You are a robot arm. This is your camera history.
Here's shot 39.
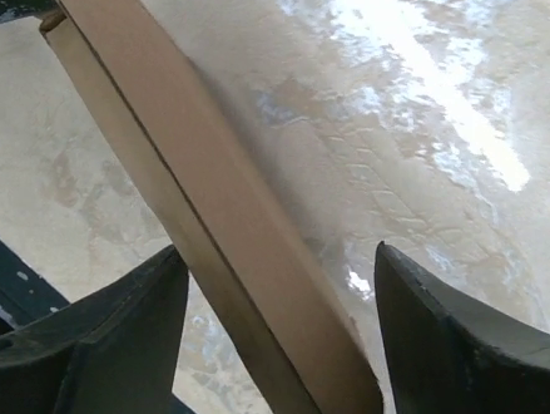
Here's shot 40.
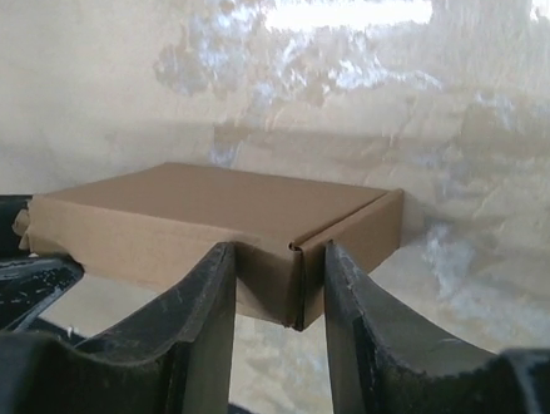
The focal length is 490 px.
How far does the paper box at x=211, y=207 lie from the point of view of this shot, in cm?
17.7 centimetres

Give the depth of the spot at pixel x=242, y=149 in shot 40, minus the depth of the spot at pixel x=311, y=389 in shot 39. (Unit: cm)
13.0 centimetres

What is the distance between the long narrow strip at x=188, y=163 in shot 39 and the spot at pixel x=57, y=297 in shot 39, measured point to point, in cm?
17.8 centimetres

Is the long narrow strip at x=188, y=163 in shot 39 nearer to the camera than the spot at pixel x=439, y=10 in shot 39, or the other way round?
the long narrow strip at x=188, y=163 in shot 39

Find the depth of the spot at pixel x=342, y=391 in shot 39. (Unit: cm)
11.5 centimetres

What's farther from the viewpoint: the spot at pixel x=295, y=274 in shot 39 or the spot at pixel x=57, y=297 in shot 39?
the spot at pixel x=57, y=297 in shot 39

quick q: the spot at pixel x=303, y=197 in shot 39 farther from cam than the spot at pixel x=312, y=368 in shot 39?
yes

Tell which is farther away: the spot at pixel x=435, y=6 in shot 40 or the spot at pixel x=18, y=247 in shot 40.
the spot at pixel x=18, y=247 in shot 40

